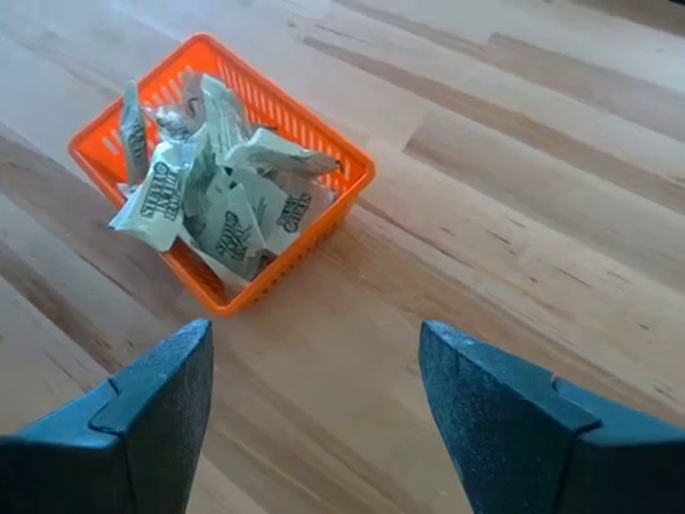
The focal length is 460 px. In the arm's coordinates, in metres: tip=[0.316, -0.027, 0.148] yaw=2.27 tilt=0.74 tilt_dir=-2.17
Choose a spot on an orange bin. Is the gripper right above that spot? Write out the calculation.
Orange bin: pixel (203, 56)
Going straight down, the gripper lands at: (367, 389)
Error right in the image: about -0.088 m
Error up in the image: about 0.202 m
Image right, in the arm's axes = (cos(yaw), sin(yaw)) = (cos(2.27), sin(2.27)) = (-0.644, 0.765)
Image up, in the arm's axes = (-sin(yaw), cos(yaw)) = (-0.765, -0.644)
Move = error right * image right + error up * image up = -0.088 * (-0.644, 0.765) + 0.202 * (-0.765, -0.644) = (-0.098, -0.197) m
Target = tip + move = (0.316, -0.027) + (-0.098, -0.197) = (0.218, -0.224) m
Length of the move = sqrt((-0.098)^2 + (-0.197)^2) = 0.220 m
Lined up (within 0.02 m)? 0.220 >= 0.02, so no
